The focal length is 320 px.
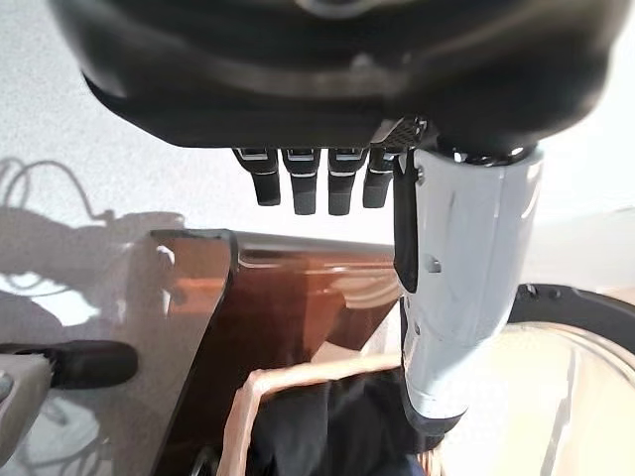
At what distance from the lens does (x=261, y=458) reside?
0.233m

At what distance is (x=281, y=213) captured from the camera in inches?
28.71

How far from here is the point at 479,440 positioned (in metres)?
0.469

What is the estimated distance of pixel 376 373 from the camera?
31.5 cm

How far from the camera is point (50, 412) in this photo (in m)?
0.463

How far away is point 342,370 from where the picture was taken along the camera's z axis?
0.946 ft

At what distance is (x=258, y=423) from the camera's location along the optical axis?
0.238 m
